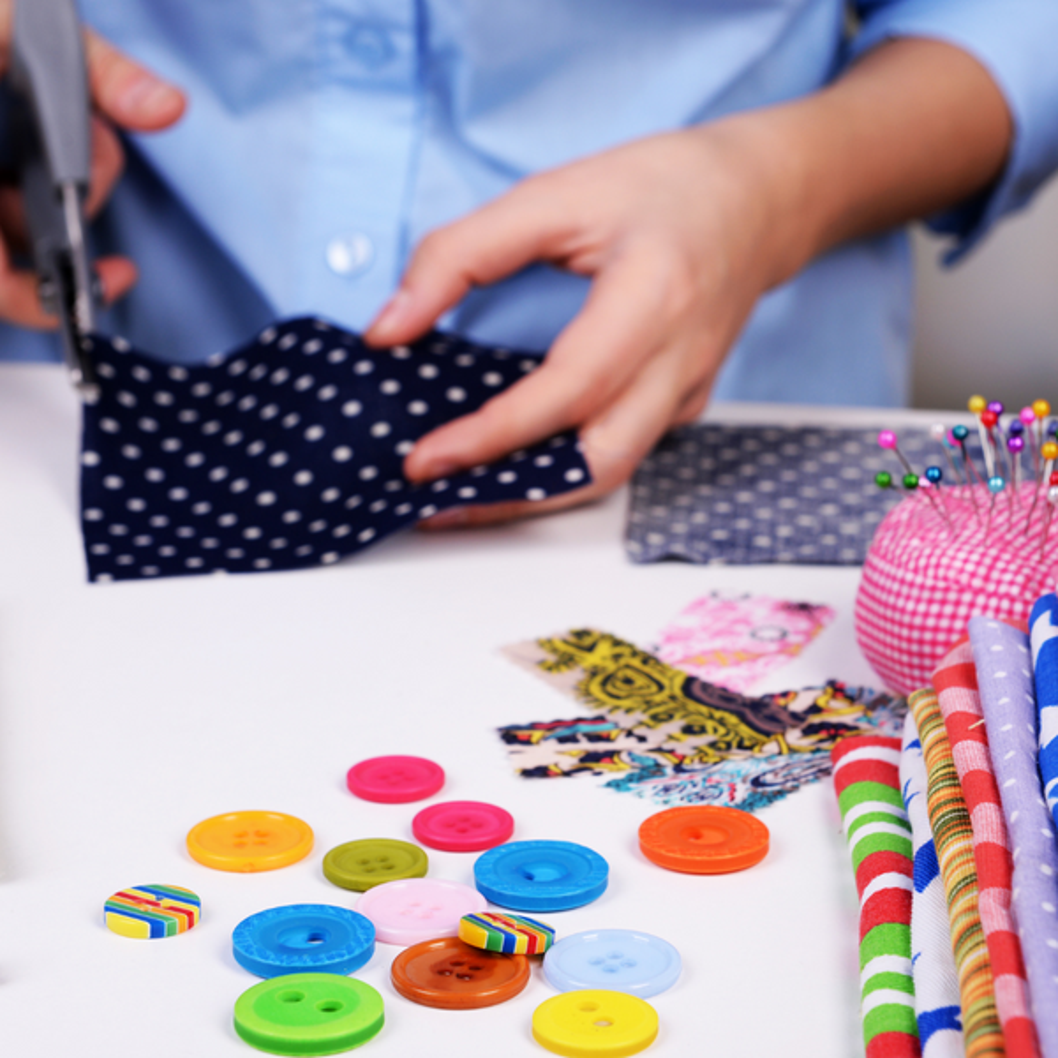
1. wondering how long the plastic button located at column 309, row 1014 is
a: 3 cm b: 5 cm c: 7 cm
a
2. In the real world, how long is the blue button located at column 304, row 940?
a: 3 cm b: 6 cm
a
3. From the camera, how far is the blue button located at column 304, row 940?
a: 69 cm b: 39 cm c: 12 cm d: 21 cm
b
